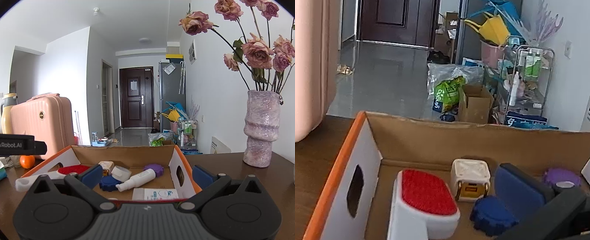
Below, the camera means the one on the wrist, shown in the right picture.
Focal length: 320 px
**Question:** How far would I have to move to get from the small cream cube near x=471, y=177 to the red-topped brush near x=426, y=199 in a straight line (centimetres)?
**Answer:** 9.9 centimetres.

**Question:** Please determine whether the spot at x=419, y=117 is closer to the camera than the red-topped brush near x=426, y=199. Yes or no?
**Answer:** No.

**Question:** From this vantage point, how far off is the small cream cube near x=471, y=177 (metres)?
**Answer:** 0.350 metres.

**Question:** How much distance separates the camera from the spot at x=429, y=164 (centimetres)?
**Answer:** 40.8 centimetres.

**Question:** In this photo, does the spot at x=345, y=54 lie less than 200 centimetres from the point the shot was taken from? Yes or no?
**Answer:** No.

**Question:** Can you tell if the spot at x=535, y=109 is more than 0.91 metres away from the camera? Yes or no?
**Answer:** Yes.

